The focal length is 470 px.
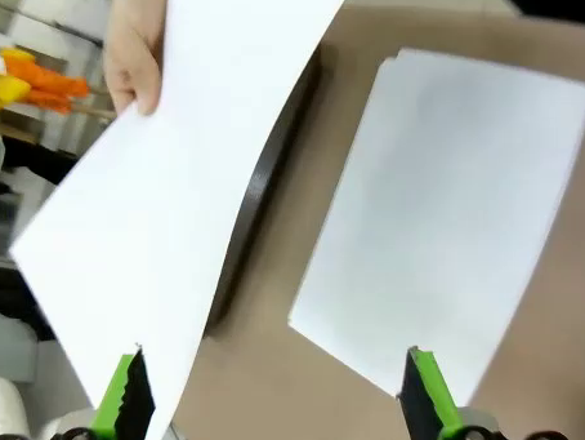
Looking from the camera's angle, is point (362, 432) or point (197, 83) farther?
point (362, 432)

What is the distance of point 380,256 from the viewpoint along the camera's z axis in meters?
0.42

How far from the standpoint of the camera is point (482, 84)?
382 millimetres

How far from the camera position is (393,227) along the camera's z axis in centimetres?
42.1

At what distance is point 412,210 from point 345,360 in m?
0.15

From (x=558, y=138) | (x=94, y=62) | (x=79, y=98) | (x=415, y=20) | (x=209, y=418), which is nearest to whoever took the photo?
(x=558, y=138)

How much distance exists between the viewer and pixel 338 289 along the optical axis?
452mm

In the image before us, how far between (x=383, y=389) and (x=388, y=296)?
0.275 ft

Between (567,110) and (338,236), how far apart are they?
0.819ft

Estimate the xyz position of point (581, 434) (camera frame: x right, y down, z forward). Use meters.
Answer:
(0.208, 0.151, 0.262)

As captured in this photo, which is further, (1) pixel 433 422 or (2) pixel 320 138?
(2) pixel 320 138

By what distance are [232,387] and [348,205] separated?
0.853ft

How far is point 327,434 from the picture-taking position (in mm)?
422

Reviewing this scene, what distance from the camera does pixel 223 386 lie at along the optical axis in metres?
0.55

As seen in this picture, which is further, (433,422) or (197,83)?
(197,83)

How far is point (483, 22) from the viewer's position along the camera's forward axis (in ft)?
1.28

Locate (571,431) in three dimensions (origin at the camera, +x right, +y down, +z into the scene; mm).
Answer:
(203, 151, 268)

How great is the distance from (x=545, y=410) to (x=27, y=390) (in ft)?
16.51

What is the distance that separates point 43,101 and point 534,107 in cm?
345.7

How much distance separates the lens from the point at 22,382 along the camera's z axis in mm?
4027

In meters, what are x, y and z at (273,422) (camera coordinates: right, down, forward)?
(-0.019, 0.220, 0.474)

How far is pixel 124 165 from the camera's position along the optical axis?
304 mm

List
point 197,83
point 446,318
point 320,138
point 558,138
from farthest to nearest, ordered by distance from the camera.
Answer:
point 320,138, point 446,318, point 558,138, point 197,83
